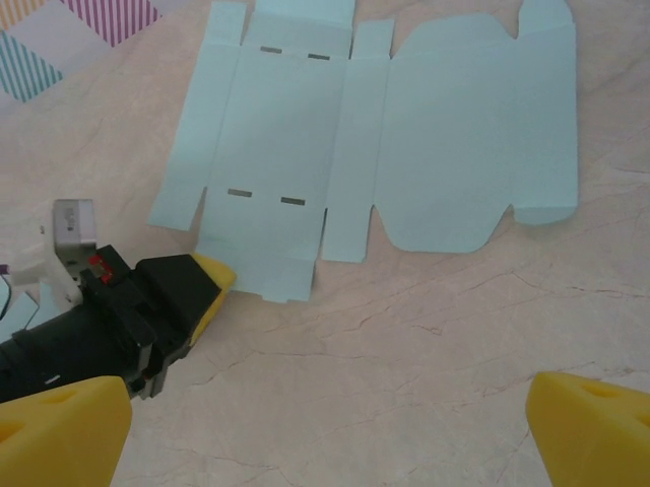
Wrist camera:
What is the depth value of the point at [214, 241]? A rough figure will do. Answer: I'd say 0.37 metres.
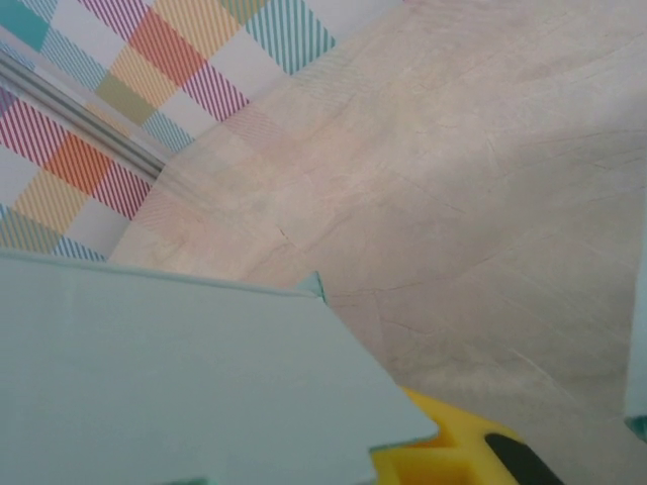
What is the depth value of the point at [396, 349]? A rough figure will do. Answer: I'd say 0.17 metres.
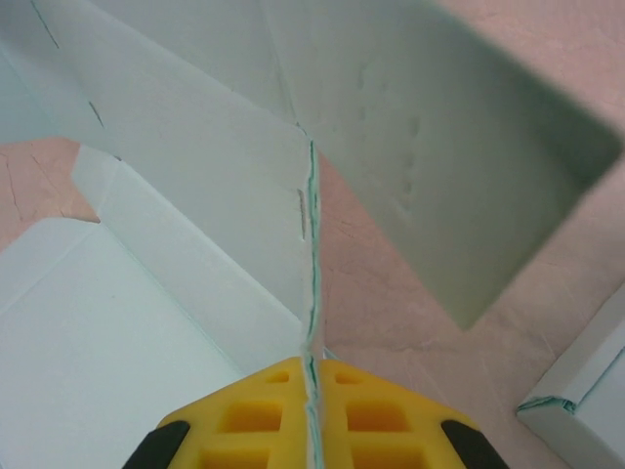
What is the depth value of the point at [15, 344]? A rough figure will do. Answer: I'd say 0.20 metres.
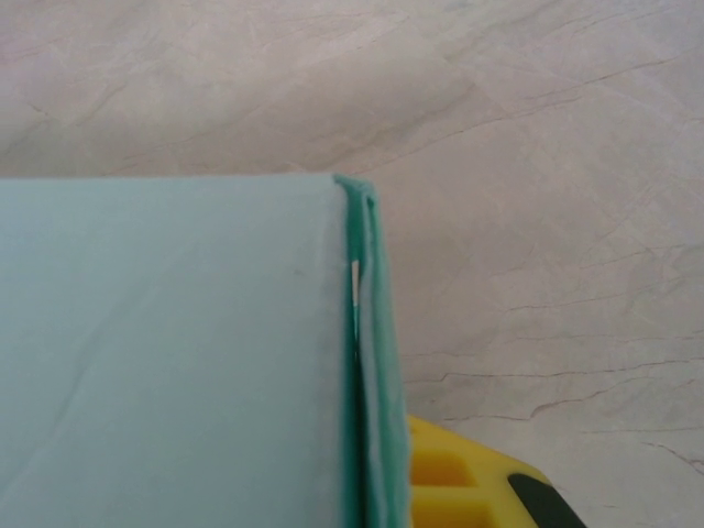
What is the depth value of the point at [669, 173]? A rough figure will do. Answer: I'd say 0.18 metres.
